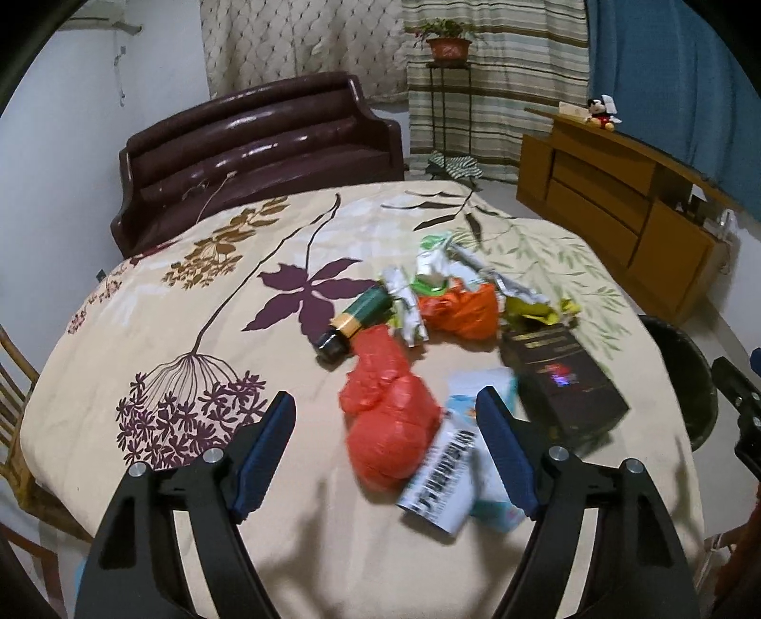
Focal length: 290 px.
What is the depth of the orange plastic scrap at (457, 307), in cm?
20.8
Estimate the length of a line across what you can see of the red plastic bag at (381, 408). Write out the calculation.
Real size ~ 4.5 cm
Endpoints: (349, 430), (422, 381)
Size in pixels = sqrt((422 - 349)**2 + (430 - 381)**2) = 88 px
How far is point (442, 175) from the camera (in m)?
1.847
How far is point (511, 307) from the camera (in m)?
0.192
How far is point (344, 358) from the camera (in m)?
0.210
